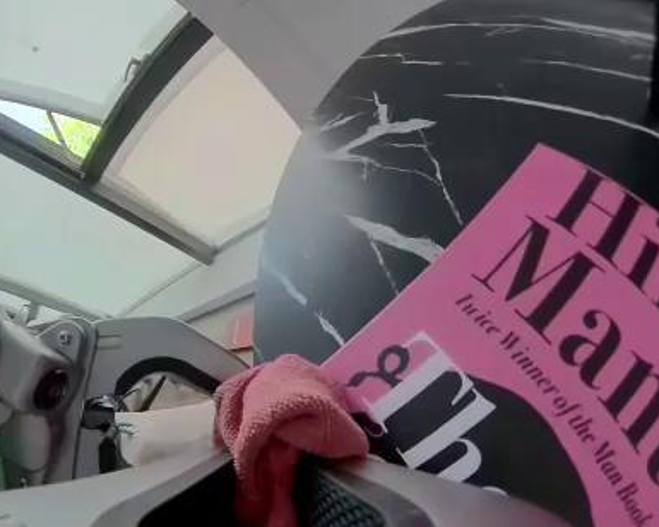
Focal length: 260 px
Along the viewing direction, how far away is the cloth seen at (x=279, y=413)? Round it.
7 cm
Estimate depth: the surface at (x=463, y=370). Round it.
9 cm
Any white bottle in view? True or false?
False
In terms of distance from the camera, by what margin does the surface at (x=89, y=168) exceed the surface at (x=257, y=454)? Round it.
77 cm
